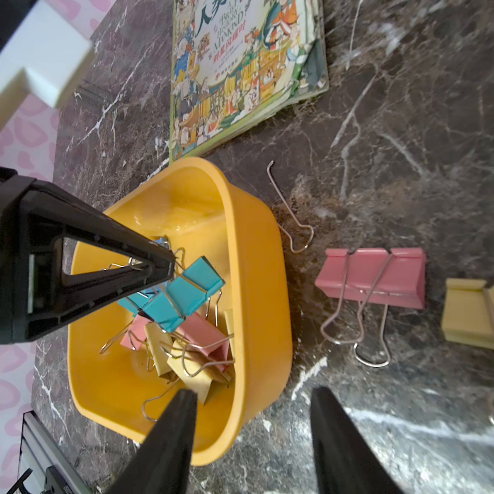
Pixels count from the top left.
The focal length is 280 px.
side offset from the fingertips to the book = left: 9 mm
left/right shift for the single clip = left: 41 mm
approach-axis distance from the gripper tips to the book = 215 mm
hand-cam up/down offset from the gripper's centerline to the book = up: 113 mm
